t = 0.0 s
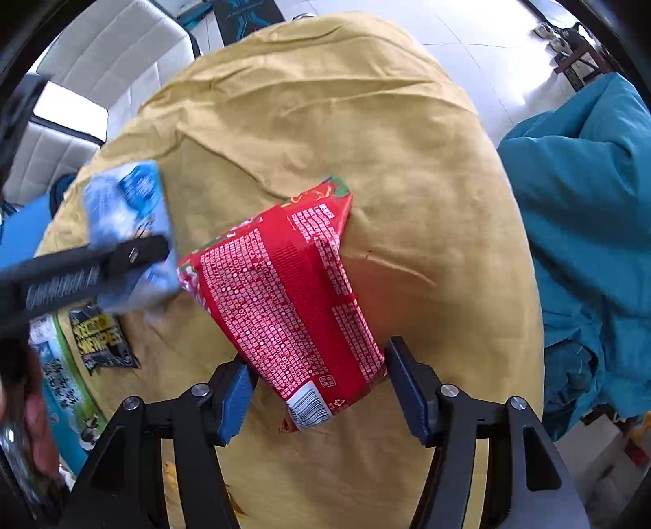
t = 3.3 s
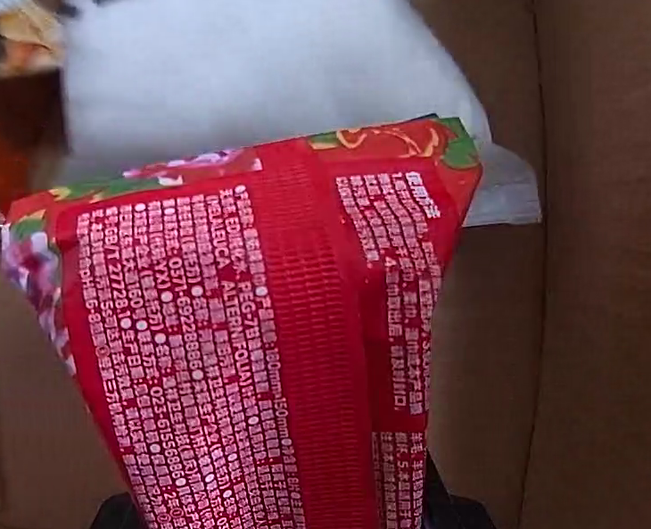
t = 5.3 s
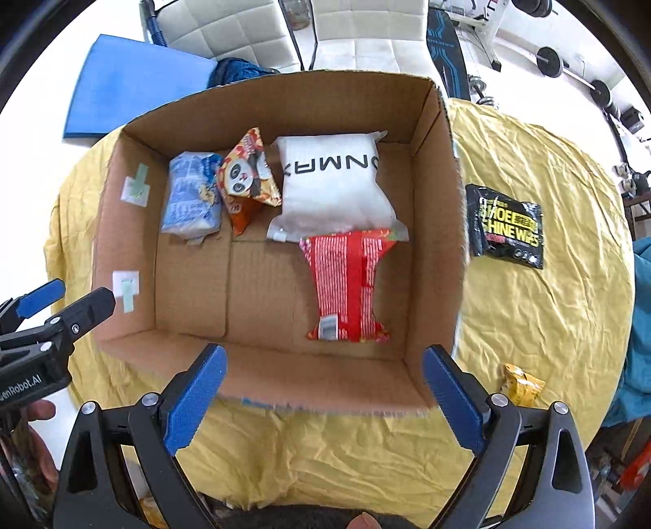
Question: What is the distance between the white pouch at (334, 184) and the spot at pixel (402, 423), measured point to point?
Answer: 261 millimeters

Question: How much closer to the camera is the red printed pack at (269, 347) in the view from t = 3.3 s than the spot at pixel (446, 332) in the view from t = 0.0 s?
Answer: 40 millimeters

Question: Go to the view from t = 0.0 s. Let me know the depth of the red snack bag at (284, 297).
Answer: 87 millimeters

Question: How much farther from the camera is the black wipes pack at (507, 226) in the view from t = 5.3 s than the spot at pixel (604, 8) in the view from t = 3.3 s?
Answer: 104 millimeters

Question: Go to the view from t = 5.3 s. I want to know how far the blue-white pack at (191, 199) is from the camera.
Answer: 231 millimeters

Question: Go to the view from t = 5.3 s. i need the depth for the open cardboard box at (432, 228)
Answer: 185 millimeters

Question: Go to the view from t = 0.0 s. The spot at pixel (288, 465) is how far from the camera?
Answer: 132 millimeters

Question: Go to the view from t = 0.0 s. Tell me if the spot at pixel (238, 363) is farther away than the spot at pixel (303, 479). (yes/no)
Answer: no

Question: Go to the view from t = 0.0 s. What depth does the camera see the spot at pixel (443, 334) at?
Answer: 113 millimeters

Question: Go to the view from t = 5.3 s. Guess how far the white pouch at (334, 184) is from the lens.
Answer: 193 millimeters

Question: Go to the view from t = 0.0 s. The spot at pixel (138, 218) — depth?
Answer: 122 millimeters

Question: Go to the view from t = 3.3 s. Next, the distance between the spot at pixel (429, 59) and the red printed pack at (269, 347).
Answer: 76 millimeters

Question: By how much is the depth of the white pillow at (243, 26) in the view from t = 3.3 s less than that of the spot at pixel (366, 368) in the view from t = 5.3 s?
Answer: 109 millimeters

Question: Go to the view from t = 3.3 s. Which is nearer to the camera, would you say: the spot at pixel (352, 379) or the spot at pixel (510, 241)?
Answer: the spot at pixel (352, 379)

